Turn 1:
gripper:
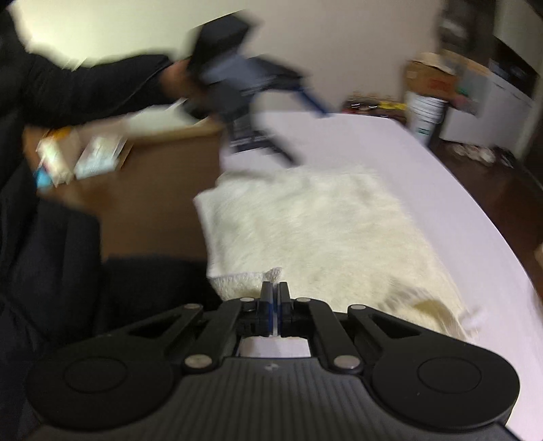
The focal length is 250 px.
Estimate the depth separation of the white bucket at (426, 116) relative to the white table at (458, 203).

122.4 cm

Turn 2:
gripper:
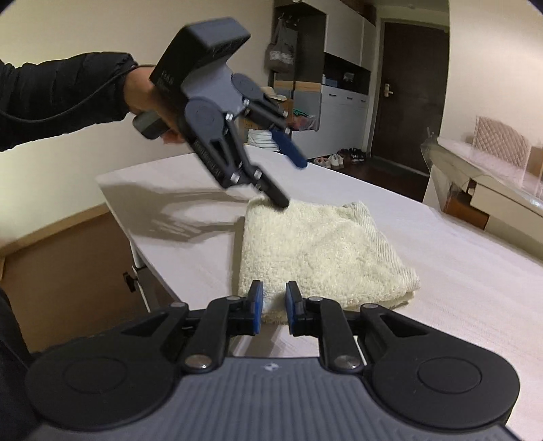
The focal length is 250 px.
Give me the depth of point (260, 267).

18.6 cm

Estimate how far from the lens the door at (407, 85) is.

249.4 cm

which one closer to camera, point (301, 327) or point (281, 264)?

point (301, 327)

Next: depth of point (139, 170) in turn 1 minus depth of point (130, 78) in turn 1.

124.1 cm

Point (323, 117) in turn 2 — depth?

236.6 cm

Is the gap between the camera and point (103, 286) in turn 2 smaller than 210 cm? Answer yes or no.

yes

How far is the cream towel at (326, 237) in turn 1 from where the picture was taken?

25.6 cm

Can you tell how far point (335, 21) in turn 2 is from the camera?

187.9 cm

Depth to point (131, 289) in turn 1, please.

32.6 cm

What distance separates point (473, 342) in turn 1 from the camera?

16.9 cm

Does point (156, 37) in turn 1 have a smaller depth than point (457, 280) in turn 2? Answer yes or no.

no

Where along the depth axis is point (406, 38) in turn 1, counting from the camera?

130.2 cm

